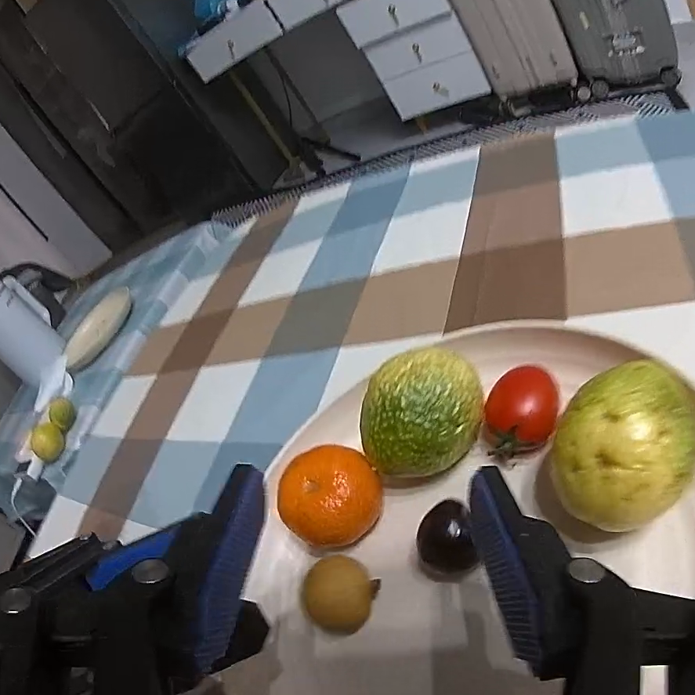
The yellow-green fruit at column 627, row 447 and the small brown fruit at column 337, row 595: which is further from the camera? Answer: the small brown fruit
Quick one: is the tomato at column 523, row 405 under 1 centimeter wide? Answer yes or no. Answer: no
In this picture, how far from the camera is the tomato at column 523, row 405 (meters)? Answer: 0.168 meters
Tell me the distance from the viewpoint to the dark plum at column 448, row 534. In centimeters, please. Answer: 15.3 centimeters
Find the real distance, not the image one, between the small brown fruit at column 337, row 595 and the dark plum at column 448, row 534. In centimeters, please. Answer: 4.4 centimeters
